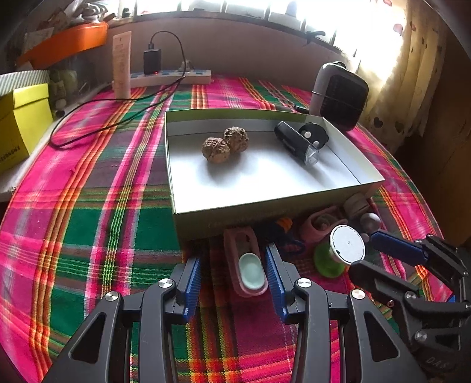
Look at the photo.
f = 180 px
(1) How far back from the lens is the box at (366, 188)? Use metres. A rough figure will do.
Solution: 0.17 metres
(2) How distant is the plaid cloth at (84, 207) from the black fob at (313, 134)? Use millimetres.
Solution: 288 millimetres
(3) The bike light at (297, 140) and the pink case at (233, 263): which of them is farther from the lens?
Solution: the bike light
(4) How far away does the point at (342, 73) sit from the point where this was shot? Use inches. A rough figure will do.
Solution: 10 inches
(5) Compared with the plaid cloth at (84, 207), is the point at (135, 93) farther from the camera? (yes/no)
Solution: yes
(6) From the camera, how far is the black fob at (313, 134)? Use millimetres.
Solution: 236 millimetres
